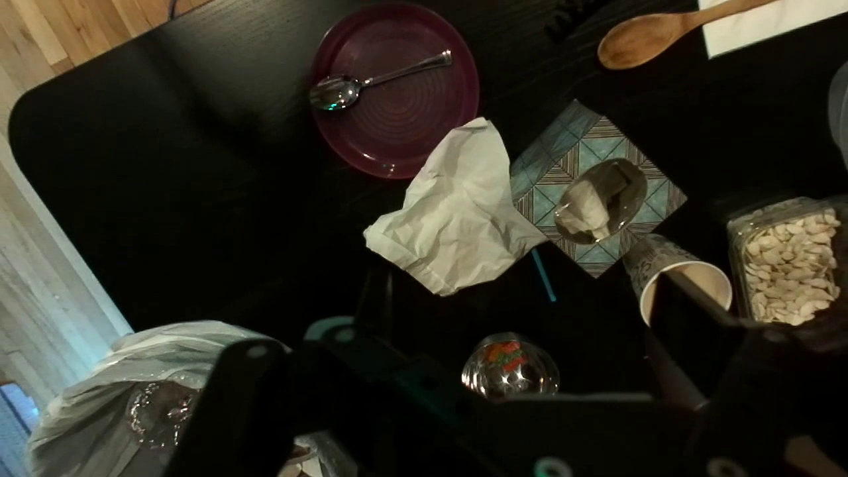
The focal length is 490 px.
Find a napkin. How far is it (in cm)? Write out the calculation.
Pixel: (458, 234)
Edges: (419, 171), (498, 276)
Size in the image = sqrt((498 - 419)^2 + (276 - 171)^2) = 131 px
Actual size: about 16.2 cm
Distance from the camera = focal length * actual size / size in the image = 490 * 16.2 / 131 = 60.6 cm
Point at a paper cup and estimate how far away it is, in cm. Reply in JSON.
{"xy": [654, 257], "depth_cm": 52.4}
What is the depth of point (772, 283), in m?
0.57
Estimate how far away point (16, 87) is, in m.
1.34
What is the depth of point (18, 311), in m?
1.62
